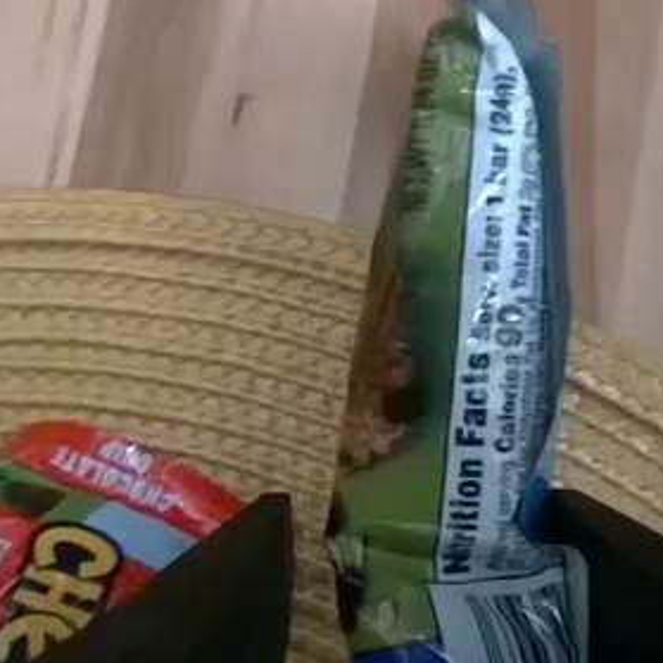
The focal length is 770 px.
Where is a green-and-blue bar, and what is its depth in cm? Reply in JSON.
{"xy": [455, 338], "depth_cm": 8.9}
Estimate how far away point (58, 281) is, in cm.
11.9
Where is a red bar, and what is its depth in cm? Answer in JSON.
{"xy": [51, 552], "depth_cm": 10.0}
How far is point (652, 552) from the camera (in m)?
0.083
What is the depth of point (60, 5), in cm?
12.4
